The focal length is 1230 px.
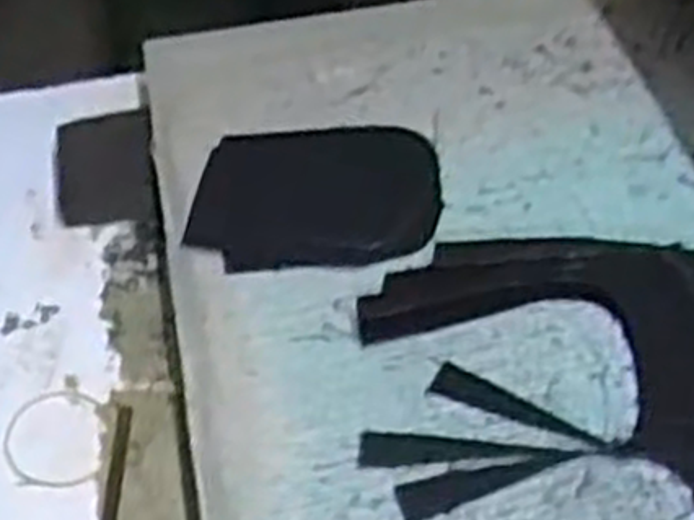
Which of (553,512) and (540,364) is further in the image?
(540,364)

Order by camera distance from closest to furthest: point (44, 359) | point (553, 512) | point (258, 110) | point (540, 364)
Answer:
point (553, 512), point (540, 364), point (44, 359), point (258, 110)

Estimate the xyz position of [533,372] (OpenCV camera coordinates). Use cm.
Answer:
(7.3, 4.4, 48.5)

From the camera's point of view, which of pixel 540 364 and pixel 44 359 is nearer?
pixel 540 364

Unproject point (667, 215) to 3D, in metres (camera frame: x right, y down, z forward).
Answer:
(0.141, -0.020, 0.545)

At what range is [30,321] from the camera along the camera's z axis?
0.563 m

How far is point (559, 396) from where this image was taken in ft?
1.557

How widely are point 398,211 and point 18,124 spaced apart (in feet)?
0.776

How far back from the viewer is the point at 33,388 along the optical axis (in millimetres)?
536

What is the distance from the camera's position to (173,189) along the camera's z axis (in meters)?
0.586

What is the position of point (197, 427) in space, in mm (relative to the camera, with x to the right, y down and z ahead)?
(-58, 65, 478)

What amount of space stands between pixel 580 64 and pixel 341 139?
0.136 metres

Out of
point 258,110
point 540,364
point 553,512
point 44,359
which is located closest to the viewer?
point 553,512

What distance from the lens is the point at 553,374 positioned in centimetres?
48.3

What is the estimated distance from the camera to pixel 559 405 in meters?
0.473

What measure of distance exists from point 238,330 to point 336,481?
0.086 meters

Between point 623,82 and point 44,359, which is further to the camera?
point 623,82

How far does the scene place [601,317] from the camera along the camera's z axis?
1.644 ft

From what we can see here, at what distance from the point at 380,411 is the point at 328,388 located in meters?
0.024

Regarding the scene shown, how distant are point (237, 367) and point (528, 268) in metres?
0.127

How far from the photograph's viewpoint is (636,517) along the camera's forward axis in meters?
0.437

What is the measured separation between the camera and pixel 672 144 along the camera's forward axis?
573mm

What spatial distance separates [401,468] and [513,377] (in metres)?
0.062
